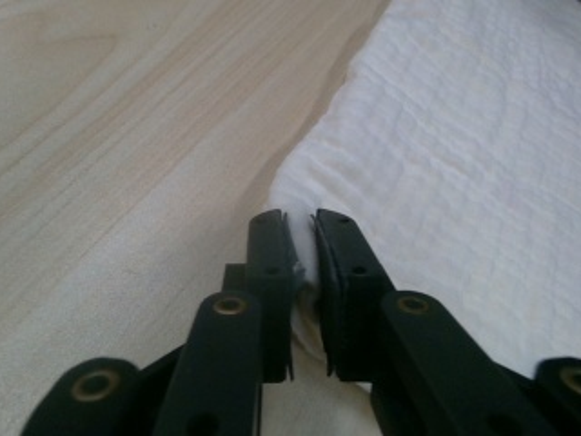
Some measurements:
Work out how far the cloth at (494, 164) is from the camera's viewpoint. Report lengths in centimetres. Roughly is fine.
Around 17 centimetres
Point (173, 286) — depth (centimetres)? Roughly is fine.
Around 10 centimetres
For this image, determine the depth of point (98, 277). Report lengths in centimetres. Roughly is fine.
Around 10 centimetres
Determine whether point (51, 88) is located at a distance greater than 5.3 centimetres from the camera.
Yes
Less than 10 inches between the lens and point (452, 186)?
Yes
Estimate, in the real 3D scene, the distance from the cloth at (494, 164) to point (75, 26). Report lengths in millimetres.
Around 166 millimetres
